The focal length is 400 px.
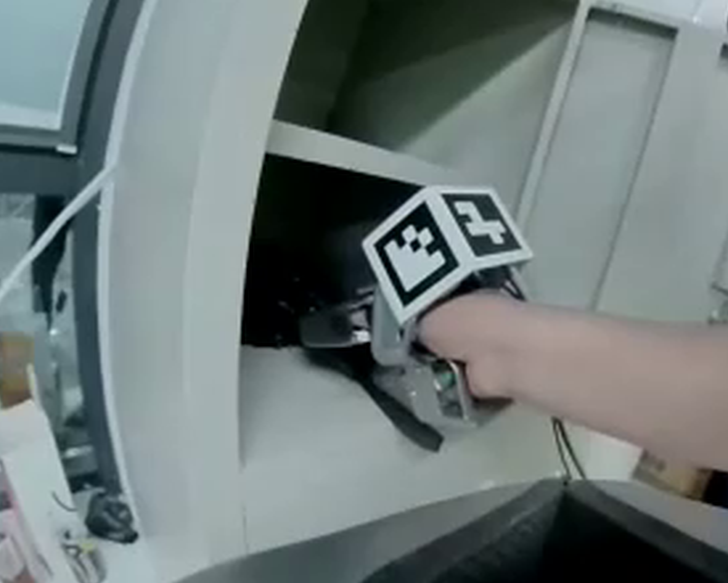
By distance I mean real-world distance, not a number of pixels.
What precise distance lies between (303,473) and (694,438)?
0.267 m

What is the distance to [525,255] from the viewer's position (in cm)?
27.0

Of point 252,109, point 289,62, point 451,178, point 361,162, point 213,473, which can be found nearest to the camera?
point 252,109

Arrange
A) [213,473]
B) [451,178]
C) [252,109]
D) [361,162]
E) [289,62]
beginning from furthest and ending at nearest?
[289,62] → [451,178] → [361,162] → [213,473] → [252,109]

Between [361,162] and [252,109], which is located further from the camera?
[361,162]

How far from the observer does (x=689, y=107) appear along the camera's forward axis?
25.5 centimetres

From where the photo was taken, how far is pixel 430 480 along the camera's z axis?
0.406 metres

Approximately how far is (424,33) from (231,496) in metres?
0.541

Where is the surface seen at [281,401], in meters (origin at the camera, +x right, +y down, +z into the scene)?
(-0.070, 0.088, 0.345)

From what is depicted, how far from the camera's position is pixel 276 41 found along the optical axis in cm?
18.8

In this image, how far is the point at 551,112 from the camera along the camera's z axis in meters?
0.326

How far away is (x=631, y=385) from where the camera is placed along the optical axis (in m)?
0.191

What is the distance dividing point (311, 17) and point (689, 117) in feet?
1.783

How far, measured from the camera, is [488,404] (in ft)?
0.912

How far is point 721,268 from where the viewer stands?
0.868 ft

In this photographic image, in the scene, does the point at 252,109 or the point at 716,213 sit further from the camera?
the point at 716,213

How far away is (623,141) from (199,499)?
0.429 metres

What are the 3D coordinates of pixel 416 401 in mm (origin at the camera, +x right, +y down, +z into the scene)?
(37, 83, 302)

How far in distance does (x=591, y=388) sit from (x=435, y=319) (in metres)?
0.113

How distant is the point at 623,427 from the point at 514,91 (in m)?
0.346

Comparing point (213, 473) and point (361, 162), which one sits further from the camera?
point (361, 162)

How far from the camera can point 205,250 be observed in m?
0.210

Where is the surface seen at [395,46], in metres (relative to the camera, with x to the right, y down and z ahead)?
(0.022, -0.343, 0.532)
